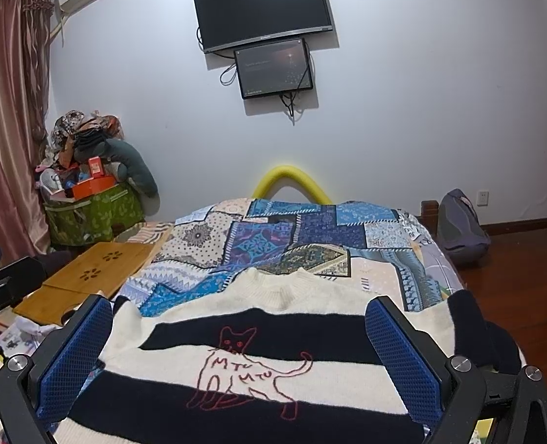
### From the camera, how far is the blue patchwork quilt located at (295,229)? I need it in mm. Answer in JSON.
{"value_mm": 939}

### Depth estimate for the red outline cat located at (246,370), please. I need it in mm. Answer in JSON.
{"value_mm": 353}

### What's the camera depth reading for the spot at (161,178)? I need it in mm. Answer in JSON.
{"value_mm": 1898}

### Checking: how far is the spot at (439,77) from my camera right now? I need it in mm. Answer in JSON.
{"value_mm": 1392}

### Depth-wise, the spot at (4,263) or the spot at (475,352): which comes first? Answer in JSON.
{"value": "spot at (475,352)"}

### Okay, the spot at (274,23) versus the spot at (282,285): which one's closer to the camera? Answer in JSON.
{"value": "spot at (282,285)"}

